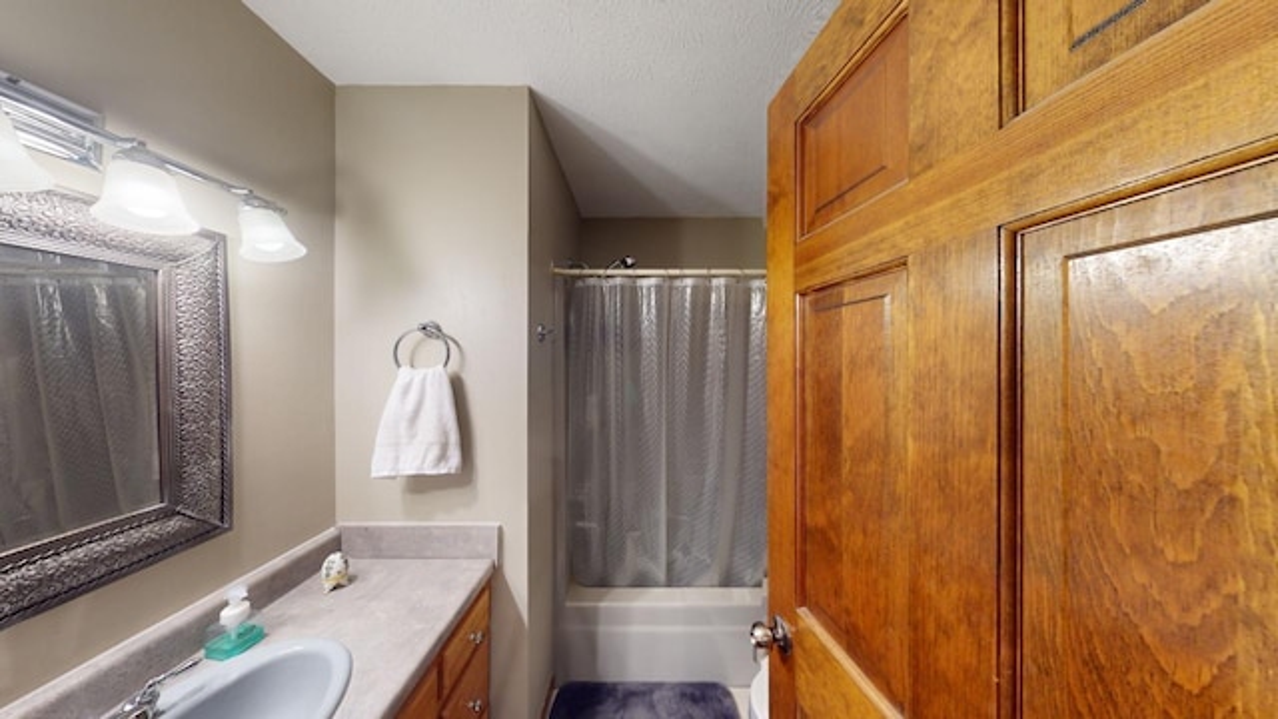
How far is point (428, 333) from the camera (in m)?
1.429
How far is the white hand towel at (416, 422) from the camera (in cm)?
136.2
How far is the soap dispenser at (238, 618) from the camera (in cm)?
95.9
